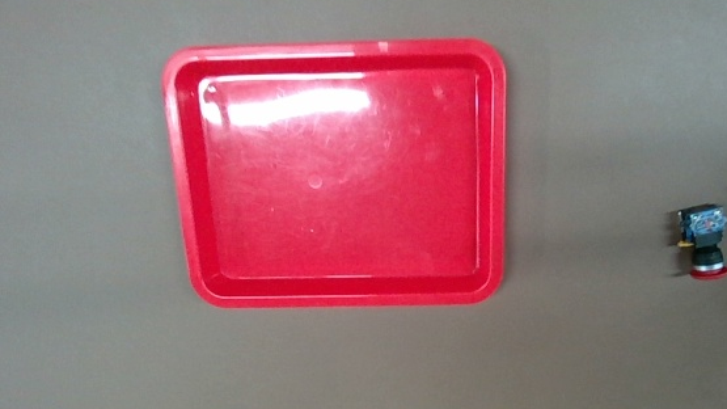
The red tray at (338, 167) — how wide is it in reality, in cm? It's about 33.2 centimetres across.
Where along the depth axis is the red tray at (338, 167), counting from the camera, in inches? It's about 21.1 inches away.
